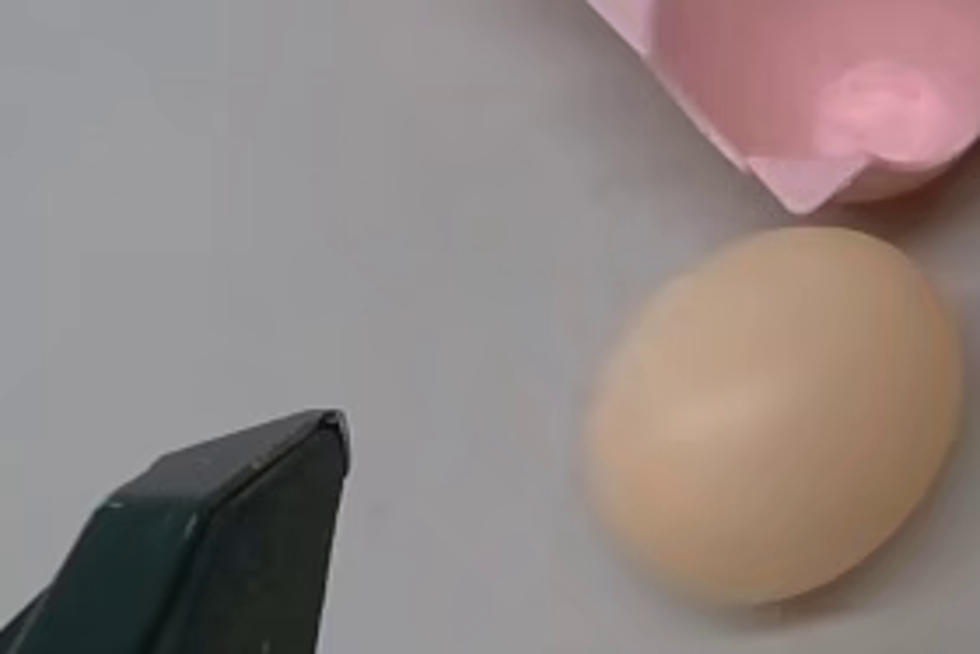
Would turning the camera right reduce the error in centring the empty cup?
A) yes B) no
A
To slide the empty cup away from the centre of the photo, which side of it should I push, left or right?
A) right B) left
B
